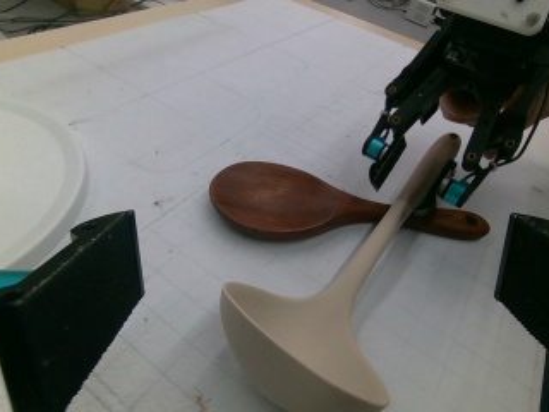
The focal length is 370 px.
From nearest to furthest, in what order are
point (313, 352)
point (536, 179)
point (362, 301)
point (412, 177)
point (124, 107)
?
point (313, 352)
point (362, 301)
point (412, 177)
point (124, 107)
point (536, 179)

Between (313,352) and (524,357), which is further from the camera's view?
(524,357)

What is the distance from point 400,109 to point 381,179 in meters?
0.05

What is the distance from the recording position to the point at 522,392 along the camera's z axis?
20.6 centimetres

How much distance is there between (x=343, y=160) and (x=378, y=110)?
0.11m

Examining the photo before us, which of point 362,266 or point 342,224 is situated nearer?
point 362,266

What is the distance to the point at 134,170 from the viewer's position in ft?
0.93

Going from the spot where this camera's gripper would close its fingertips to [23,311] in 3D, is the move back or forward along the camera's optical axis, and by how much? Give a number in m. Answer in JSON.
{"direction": "back", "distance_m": 0.057}

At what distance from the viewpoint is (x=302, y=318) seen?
20.1 cm

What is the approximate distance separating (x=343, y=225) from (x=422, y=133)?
0.597ft

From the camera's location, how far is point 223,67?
16.69 inches

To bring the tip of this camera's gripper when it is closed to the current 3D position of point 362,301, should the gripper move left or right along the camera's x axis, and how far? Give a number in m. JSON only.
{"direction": "right", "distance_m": 0.044}

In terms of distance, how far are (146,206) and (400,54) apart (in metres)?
0.46

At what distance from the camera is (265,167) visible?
29.0 cm

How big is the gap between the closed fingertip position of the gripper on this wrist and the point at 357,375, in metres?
0.10

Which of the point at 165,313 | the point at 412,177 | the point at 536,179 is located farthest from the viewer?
the point at 536,179

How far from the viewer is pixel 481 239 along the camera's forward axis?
0.29 m

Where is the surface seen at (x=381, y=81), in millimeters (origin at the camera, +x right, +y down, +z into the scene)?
(136, -157, 467)

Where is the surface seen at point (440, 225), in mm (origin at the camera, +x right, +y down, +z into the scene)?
(125, 15, 277)

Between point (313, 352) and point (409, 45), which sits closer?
point (313, 352)

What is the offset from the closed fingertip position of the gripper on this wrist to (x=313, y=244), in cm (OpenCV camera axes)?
(1.5, 1.9, 14.6)

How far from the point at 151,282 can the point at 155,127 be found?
0.16 m

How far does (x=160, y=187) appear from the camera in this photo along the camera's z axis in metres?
0.28

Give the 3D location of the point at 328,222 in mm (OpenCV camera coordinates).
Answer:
(38, 11, 259)

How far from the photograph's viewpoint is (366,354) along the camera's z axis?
0.682 feet

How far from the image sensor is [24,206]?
23.3 centimetres

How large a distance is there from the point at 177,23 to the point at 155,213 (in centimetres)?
34.6
